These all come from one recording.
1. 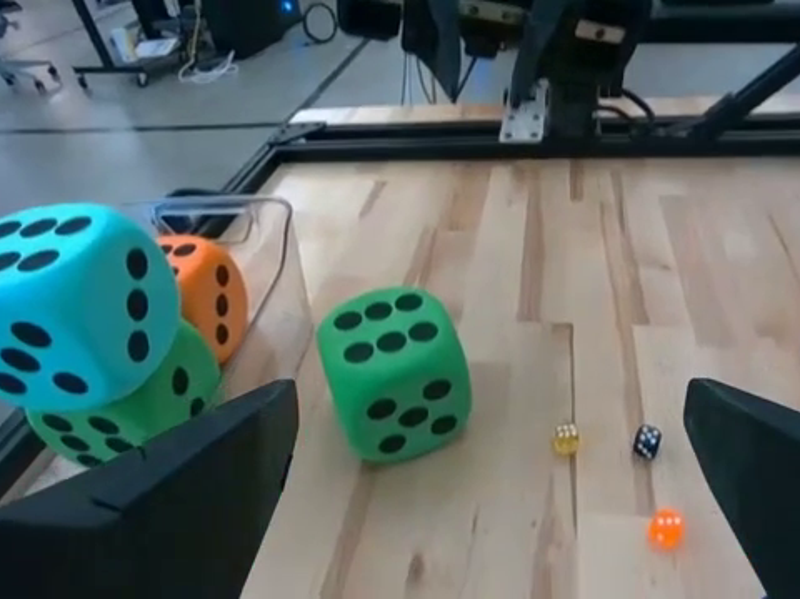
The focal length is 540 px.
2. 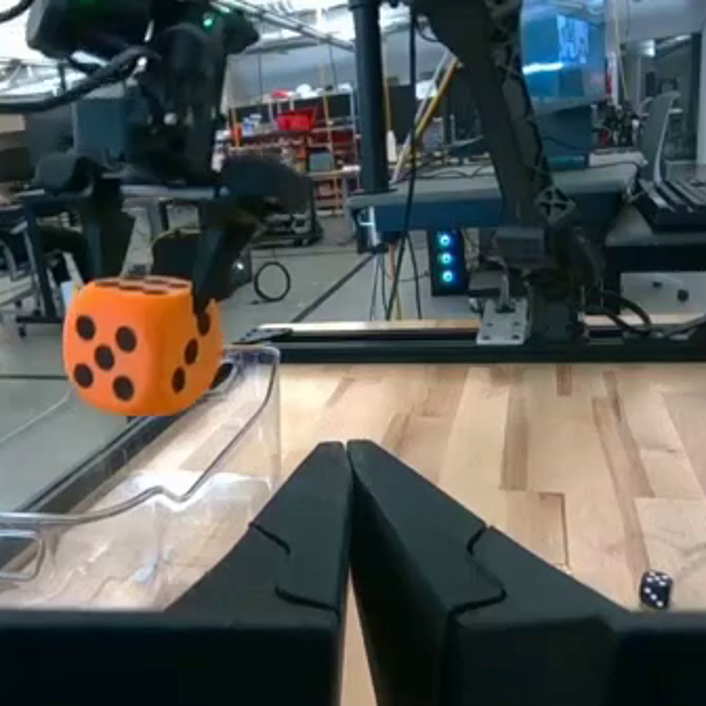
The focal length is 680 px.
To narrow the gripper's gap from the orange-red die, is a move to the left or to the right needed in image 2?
Left.
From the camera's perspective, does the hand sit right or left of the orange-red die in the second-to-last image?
Right.
